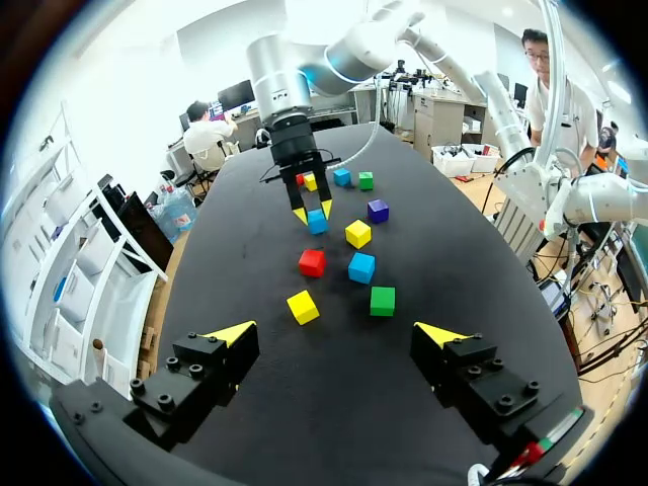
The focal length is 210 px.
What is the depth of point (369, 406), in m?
0.194
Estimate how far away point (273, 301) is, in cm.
31.0
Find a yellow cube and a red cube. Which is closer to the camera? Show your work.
Yellow cube: at (305, 311), depth ≈ 26.2 cm
Red cube: at (314, 260), depth ≈ 31.6 cm
Comparison: 26.2 < 31.6
Answer: yellow cube
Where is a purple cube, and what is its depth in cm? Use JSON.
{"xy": [377, 208], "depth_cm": 37.6}
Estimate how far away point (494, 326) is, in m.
0.224
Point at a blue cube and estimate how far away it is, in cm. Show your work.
Pixel: (362, 263)
Opposite edges: (357, 280), (366, 254)
Span in pixels = √((366 − 357)² + (280 − 254)²) = 28 px
Real span ≈ 3.9 cm
Distance from the camera = focal length × real span ÷ span in pixels = 210 × 3.9 ÷ 28 = 29.2 cm
